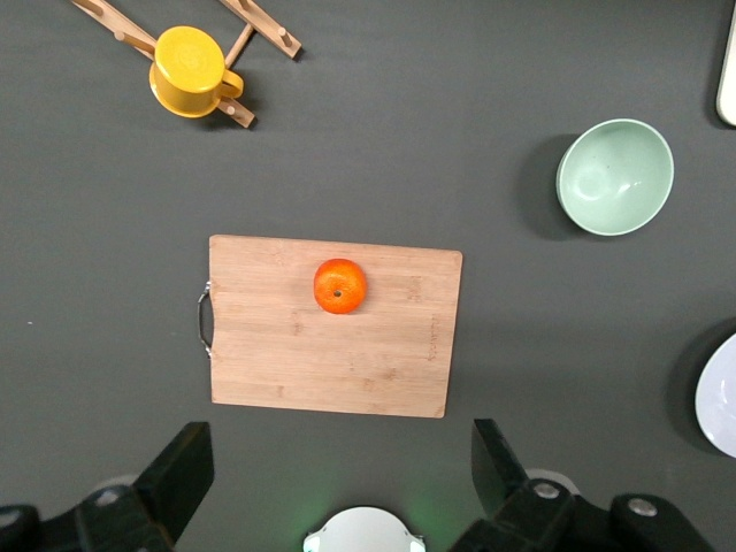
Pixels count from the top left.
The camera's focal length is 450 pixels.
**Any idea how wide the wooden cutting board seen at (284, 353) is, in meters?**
I'd put it at 0.326 meters.

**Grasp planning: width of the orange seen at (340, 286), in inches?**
It measures about 2.5 inches.

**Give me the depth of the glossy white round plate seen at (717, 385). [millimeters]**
The depth is 601 millimeters.

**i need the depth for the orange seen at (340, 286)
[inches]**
The orange seen at (340, 286) sits about 21.0 inches away.

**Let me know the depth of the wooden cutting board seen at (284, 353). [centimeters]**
61.3 centimeters.

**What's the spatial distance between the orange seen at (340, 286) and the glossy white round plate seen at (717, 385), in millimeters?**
About 528 millimeters, straight-line.

